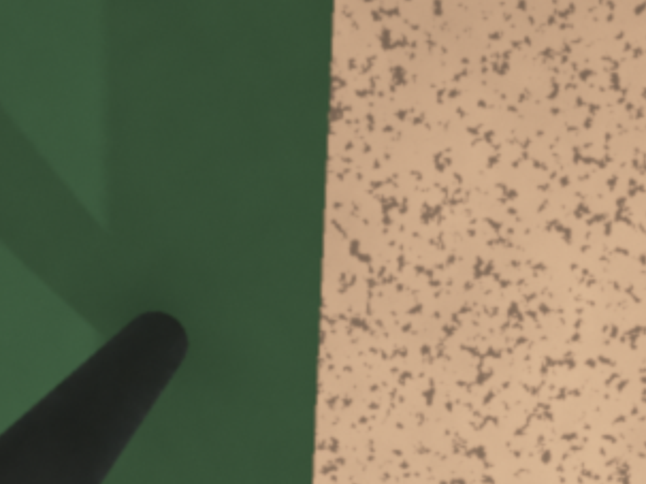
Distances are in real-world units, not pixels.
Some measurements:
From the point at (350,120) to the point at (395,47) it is 0.03 m.
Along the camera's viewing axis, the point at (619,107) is 0.33 m out.
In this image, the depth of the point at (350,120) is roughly 0.33 m.
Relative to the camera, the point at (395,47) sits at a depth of 0.32 m.
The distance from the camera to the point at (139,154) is 1.07 m.
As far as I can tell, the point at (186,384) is 1.10 m from the camera.
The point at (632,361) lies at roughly 0.34 m from the camera.
